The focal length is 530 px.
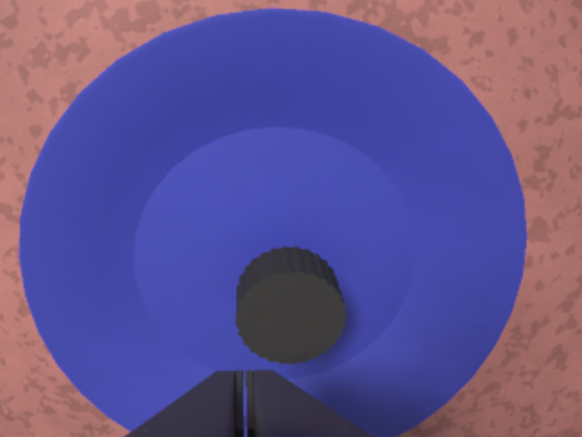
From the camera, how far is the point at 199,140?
21.5cm

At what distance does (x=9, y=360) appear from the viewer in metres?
0.255

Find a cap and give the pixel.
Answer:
[289, 305]

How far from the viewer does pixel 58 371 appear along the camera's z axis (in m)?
0.260

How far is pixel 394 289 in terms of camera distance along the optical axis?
25.0cm

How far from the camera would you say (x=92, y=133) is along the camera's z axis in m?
0.197

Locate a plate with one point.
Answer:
(258, 178)

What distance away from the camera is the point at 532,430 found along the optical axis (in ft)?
1.003

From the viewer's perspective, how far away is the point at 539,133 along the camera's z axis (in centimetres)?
23.0

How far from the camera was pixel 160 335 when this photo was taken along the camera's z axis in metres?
0.250
